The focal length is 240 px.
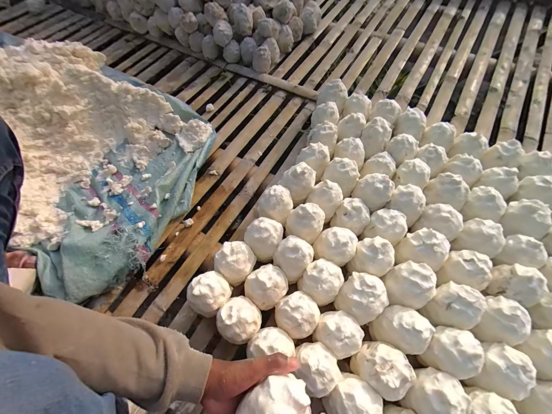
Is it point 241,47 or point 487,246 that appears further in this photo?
point 241,47

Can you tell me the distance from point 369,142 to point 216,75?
623mm

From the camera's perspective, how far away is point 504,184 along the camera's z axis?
0.57 metres

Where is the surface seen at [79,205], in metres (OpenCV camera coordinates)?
(-0.537, -0.003, 0.666)

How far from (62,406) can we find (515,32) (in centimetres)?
156.2

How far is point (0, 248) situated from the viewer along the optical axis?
0.34 metres

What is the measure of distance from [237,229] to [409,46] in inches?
38.44

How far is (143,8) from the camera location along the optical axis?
3.162 feet

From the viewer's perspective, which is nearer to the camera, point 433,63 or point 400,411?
point 400,411

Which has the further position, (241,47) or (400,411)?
(241,47)

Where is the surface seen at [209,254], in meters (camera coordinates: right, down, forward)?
(-0.170, 0.121, 0.621)

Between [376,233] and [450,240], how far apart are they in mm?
169

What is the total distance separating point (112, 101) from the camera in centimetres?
75.4

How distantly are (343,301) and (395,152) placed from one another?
16.07 inches

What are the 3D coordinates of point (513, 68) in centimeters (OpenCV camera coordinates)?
(85.0, -49.6, 87.0)

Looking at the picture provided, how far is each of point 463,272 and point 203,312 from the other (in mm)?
513

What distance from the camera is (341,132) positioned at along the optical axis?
0.69m

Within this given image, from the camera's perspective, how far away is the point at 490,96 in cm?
82.2

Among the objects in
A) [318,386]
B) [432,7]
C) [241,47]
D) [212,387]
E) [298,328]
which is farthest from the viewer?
[432,7]

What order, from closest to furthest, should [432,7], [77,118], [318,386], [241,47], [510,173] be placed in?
[318,386] → [510,173] → [77,118] → [241,47] → [432,7]

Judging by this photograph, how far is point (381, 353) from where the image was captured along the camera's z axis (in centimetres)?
41.6

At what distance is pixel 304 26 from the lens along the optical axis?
0.97 metres

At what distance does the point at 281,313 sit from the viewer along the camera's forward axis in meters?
0.46
